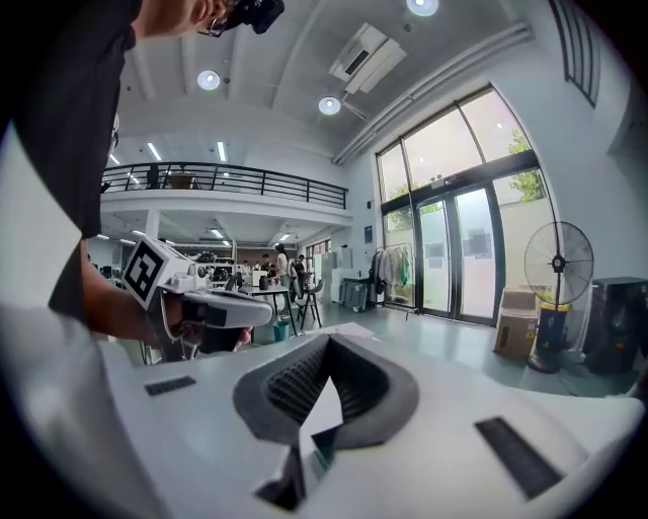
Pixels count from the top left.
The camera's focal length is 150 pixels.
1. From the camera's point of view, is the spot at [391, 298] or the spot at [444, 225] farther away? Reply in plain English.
Looks like the spot at [391, 298].
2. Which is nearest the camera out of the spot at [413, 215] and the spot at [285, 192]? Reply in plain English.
The spot at [413, 215], it seems.
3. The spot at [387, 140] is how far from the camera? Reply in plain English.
About 363 centimeters.
